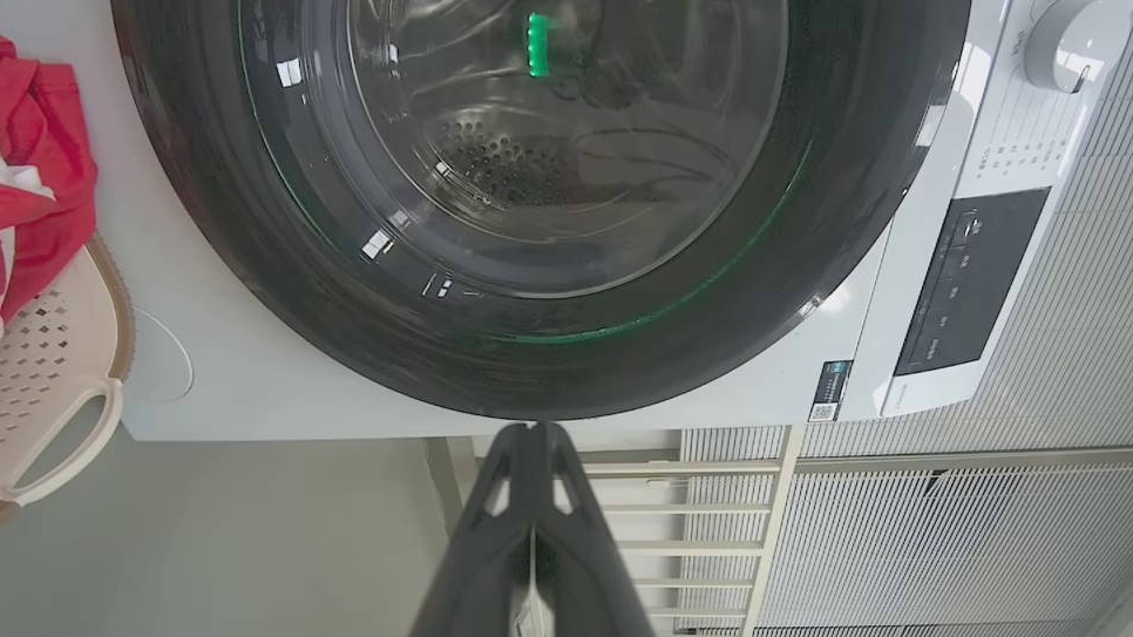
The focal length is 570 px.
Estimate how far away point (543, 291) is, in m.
0.428
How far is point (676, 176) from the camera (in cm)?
39.5
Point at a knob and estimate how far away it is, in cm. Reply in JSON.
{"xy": [1074, 45], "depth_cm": 32.4}
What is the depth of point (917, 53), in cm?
29.0
